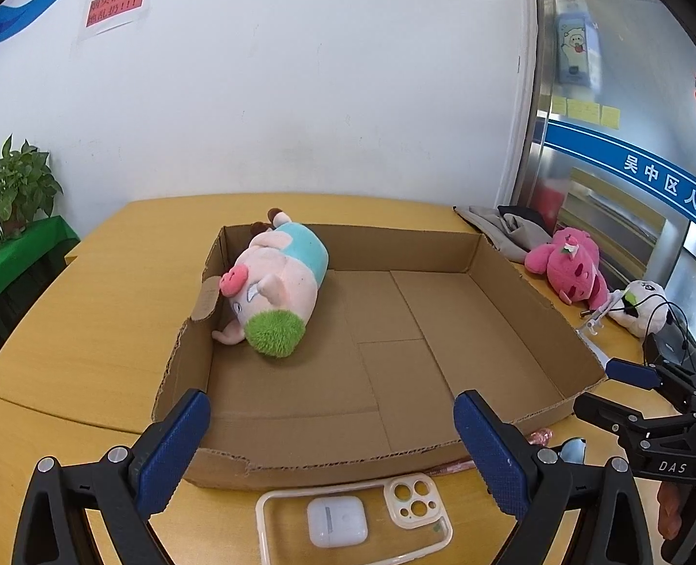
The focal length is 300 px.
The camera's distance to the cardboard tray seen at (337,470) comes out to one hundred sixty millimetres.
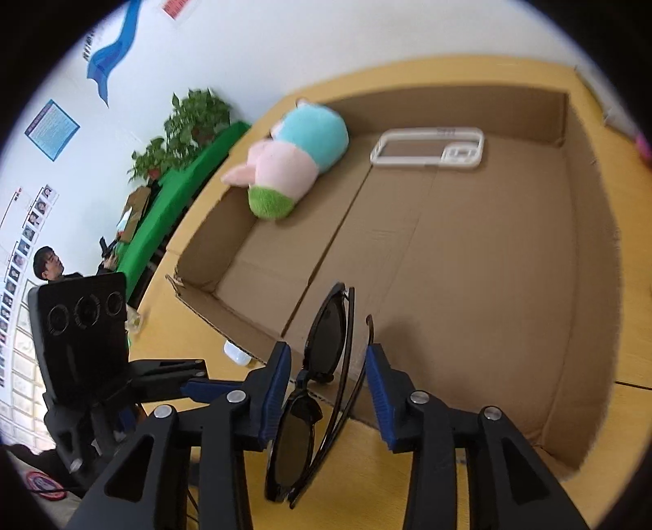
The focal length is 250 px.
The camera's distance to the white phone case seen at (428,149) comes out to two hundred sixty-eight millimetres.
